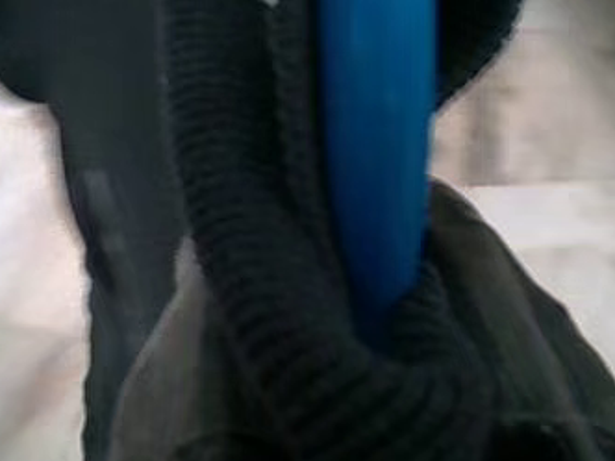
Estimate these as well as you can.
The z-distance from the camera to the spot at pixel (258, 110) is 6.1cm.
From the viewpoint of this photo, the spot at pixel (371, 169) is 6.0cm away.
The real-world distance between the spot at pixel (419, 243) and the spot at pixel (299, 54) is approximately 1.9cm.
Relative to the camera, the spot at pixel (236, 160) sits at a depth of 6.0cm.
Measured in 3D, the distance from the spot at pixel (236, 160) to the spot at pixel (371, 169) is 1.1cm.
